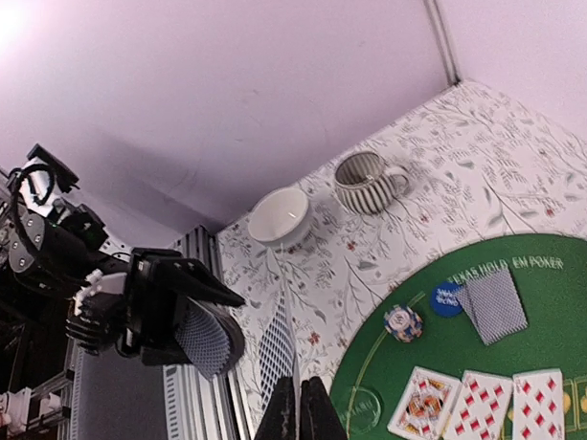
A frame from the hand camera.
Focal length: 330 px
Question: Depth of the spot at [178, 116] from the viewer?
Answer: The depth is 0.61 m.

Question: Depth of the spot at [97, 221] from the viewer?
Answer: The depth is 0.33 m.

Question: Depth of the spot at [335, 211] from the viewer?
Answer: The depth is 0.60 m.

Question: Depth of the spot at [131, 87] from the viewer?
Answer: The depth is 0.55 m.

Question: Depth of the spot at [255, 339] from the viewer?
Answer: The depth is 0.50 m.

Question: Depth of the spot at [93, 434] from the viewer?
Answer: The depth is 0.52 m.

